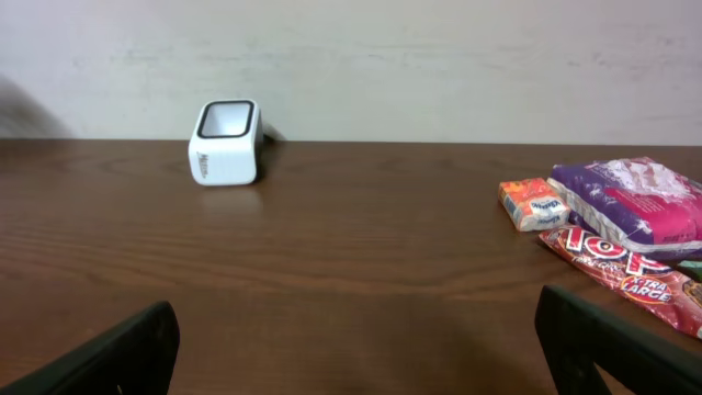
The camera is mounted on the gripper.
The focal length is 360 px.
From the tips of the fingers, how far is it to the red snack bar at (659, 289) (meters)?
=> 0.332 metres
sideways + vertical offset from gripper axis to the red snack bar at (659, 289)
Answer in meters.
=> 0.260 metres to the right; 0.122 metres down
